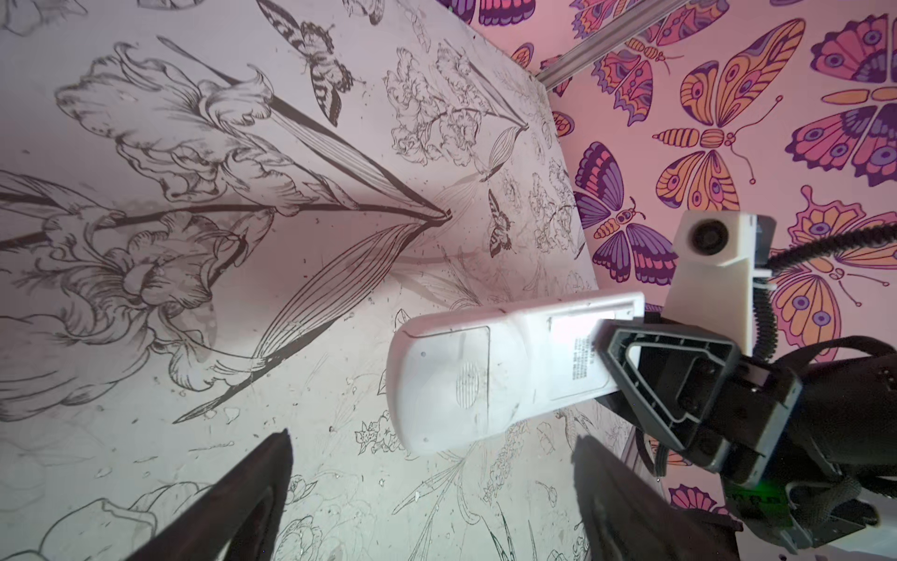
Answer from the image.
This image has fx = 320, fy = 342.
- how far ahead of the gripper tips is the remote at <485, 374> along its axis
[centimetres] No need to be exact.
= 4
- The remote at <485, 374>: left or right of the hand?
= right
